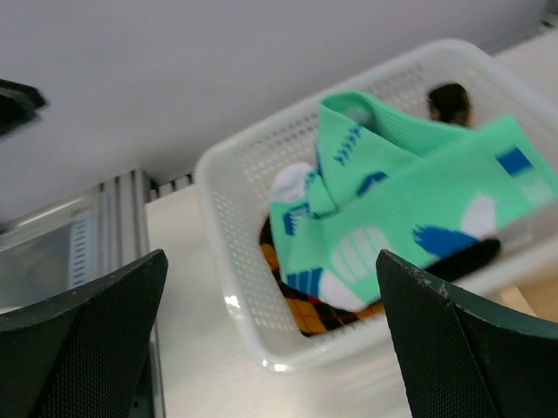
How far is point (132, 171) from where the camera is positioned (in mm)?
574

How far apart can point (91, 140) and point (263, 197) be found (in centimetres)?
27.9

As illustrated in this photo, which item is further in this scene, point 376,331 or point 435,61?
point 435,61

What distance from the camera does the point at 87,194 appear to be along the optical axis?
1.886 ft

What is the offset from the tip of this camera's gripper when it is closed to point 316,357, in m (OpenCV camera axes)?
(0.032, 0.092, 0.113)

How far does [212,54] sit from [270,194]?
0.202m

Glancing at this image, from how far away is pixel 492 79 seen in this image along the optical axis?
0.357 m

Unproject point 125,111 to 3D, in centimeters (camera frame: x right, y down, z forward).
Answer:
(-21.9, -14.3, 48.4)

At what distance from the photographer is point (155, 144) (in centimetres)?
54.5

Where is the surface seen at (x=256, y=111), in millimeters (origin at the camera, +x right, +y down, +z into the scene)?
(-36, -160, 548)

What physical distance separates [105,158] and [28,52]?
0.182 metres

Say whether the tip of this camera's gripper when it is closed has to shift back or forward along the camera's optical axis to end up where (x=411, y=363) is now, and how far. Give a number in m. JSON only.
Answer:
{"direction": "back", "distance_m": 0.036}

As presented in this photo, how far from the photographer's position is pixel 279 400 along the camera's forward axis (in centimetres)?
34.8

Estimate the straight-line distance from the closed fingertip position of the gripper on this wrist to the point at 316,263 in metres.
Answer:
0.181

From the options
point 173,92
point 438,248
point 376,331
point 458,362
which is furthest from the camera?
point 173,92

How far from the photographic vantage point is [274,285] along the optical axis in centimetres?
38.1

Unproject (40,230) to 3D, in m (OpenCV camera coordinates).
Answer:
(-0.399, 0.031, 0.565)

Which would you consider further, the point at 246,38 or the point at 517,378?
the point at 246,38

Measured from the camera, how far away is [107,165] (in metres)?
0.554

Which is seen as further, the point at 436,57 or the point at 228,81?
the point at 228,81

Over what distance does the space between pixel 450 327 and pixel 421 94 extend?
40.1cm

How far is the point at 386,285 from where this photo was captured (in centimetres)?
13.7

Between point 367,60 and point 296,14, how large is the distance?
5.72 inches

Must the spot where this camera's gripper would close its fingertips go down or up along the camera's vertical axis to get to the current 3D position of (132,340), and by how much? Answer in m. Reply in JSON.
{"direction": "down", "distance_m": 0.023}

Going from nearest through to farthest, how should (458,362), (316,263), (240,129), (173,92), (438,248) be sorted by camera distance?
(458,362)
(438,248)
(316,263)
(173,92)
(240,129)

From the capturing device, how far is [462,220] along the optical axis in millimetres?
281

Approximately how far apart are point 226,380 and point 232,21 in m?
0.427
